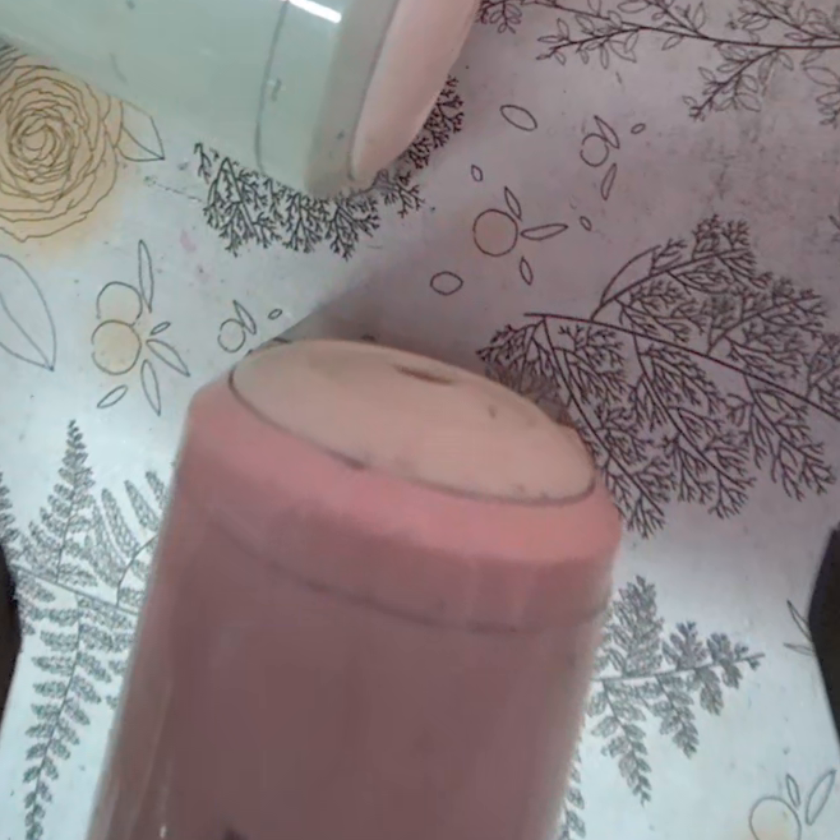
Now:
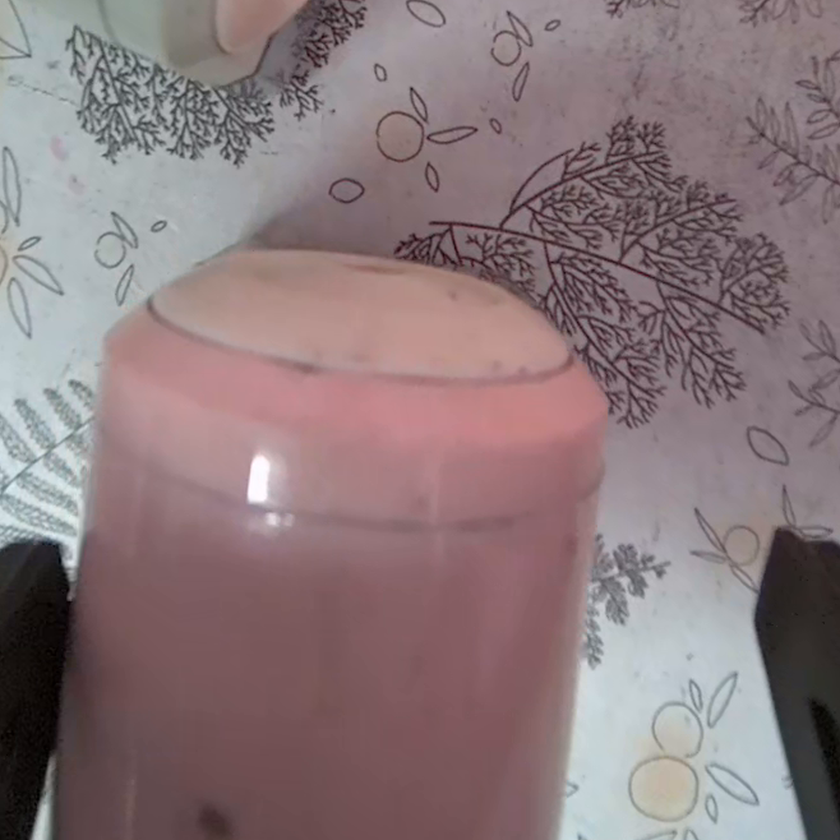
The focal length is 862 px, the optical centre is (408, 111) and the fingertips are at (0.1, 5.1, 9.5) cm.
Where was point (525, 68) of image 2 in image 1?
[613, 168]
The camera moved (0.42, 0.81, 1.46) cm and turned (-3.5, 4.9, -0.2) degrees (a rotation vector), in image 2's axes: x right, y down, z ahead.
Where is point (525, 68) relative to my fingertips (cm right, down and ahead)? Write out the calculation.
In image 1: (613, 168)
Lens distortion: small, but non-square pixels can throw off triangulation
Depth by eye ≈ 16.5 cm
Right of the camera = (x - centre x) · depth / focal length = (525 - 408) · 16.5 / 862 = 2.2 cm
Down from the camera = (y - centre y) · depth / focal length = (68 - 111) · 16.5 / 862 = -0.8 cm
Offset = (right, down, depth) - fingertips = (2.2, -0.8, 16.5) - (0.1, 5.1, 9.5) = (2.1, -5.9, 7.0) cm
Between the fingers? no
